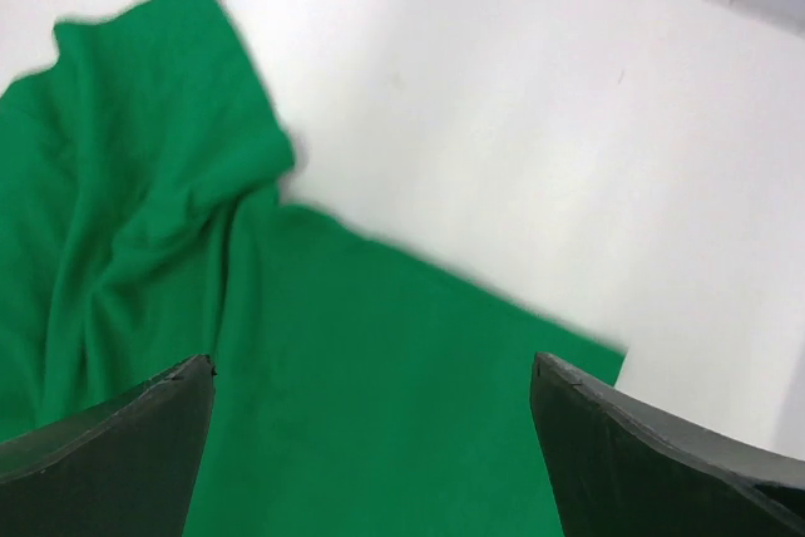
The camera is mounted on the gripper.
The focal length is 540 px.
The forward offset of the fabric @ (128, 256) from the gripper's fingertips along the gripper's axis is 5.6 in.
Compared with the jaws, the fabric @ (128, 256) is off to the left.
